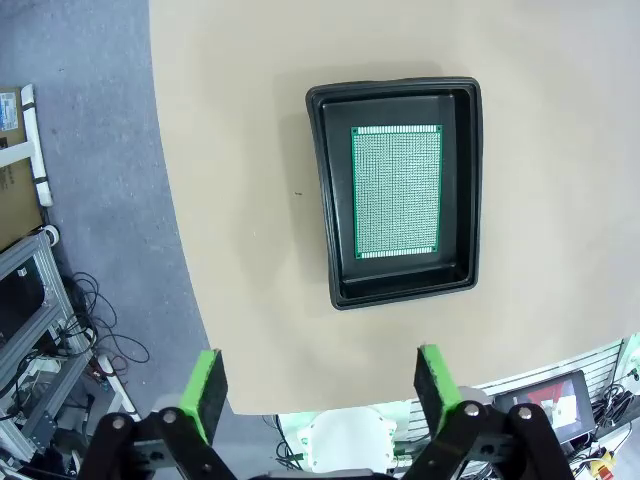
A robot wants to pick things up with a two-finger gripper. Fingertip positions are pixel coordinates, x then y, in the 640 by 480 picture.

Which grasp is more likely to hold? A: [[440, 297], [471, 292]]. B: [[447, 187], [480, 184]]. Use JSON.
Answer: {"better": "B", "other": "misses"}

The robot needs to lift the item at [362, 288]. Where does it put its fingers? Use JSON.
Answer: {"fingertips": [[299, 159], [345, 174]]}

